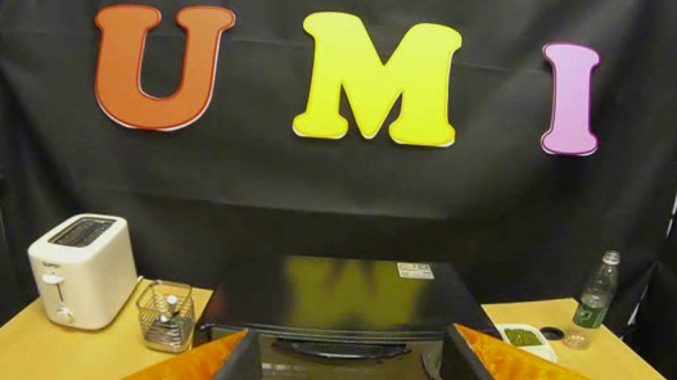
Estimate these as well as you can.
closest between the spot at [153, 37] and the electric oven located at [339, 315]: the electric oven located at [339, 315]
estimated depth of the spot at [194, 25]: 0.720 meters
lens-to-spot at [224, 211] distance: 0.796 meters
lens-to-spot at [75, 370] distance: 0.433 meters
